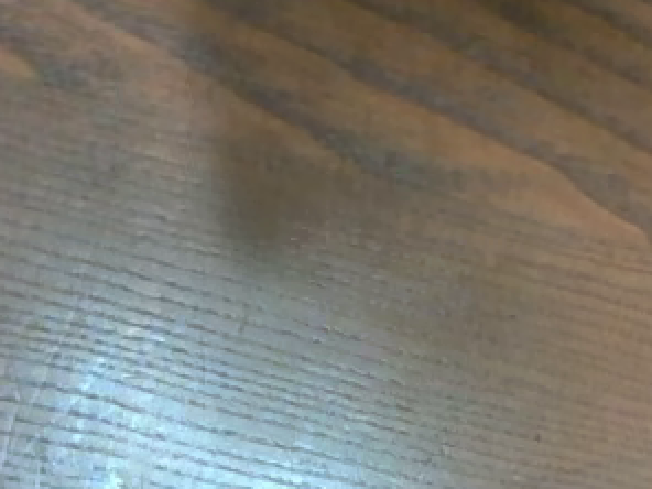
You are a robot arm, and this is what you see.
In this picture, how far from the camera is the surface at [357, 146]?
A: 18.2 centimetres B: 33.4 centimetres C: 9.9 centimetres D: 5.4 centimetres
A: 18.2 centimetres
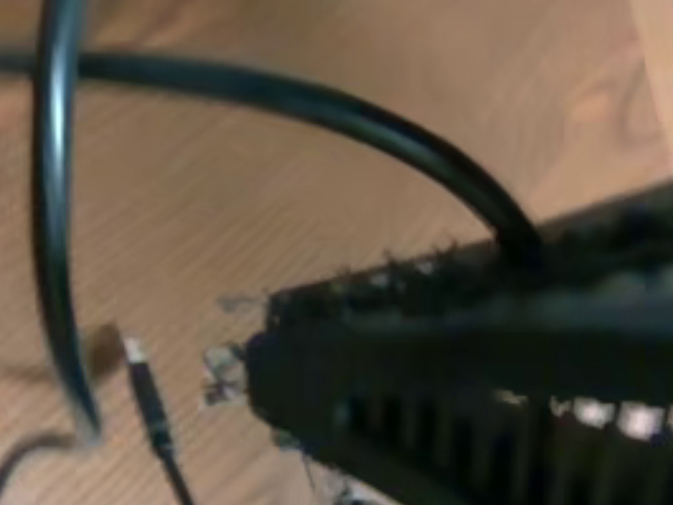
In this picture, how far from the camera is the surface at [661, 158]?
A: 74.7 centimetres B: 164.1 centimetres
A: 74.7 centimetres
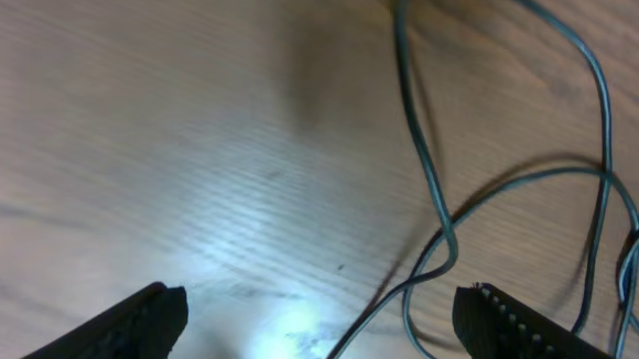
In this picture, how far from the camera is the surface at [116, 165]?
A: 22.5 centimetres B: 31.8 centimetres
A: 22.5 centimetres
